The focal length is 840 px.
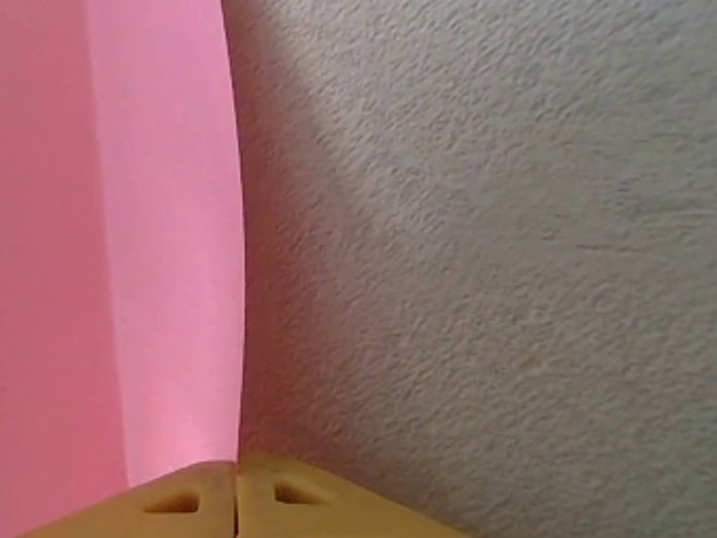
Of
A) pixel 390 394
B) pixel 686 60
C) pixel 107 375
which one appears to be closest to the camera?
pixel 686 60

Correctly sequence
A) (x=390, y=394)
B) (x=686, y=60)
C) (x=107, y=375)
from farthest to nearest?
(x=107, y=375) > (x=390, y=394) > (x=686, y=60)

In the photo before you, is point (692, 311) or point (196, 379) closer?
point (692, 311)

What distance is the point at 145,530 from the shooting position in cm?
7.4

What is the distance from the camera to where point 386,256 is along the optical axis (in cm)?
8.8

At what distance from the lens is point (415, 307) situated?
88 mm

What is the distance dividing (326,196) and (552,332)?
0.089 ft

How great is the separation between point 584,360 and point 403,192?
2.3cm

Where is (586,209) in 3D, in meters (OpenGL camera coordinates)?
(0.019, 0.005, -0.075)

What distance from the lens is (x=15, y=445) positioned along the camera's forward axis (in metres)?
0.11

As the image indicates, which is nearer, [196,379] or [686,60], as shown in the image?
[686,60]

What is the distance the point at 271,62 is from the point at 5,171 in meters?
0.04

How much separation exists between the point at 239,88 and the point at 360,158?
0.059 ft

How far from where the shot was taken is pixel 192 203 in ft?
0.32

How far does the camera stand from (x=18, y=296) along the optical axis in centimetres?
10.8

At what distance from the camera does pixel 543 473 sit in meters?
0.09

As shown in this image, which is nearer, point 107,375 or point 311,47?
point 311,47

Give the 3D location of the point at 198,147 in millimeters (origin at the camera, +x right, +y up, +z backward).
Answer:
(-19, 14, -96)

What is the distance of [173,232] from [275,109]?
2.2cm

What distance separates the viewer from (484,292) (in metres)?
0.08

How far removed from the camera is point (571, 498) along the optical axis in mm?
84

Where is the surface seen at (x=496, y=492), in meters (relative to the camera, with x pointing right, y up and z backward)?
(0.013, -0.022, -0.088)

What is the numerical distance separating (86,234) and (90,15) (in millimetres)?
29
